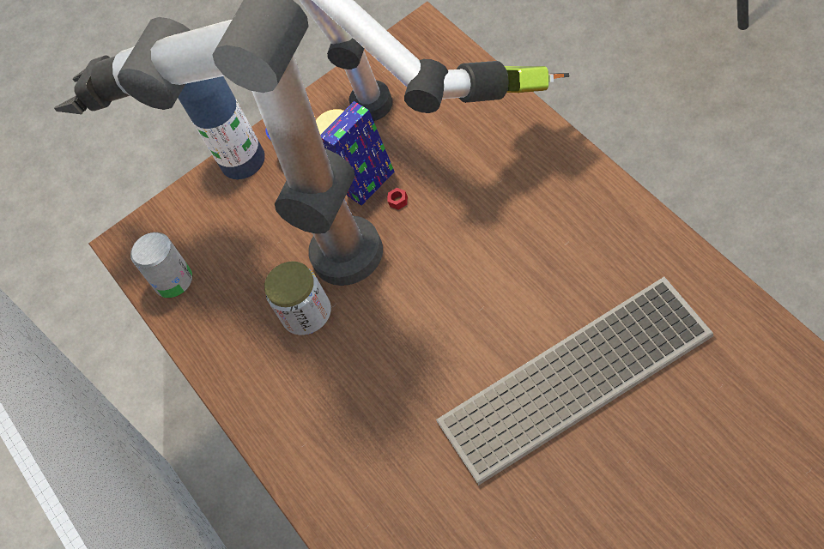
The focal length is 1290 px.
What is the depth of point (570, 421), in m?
1.977
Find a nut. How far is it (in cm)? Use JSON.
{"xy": [399, 202], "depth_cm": 227.2}
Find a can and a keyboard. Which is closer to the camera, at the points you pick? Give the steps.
Can: pixel (161, 264), depth: about 221.7 cm
Keyboard: pixel (572, 379), depth: about 201.0 cm
Depths: 201.0 < 221.7
Closer: keyboard
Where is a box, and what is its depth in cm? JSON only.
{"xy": [360, 150], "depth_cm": 222.4}
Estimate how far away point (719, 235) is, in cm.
300.9
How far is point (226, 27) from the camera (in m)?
1.788
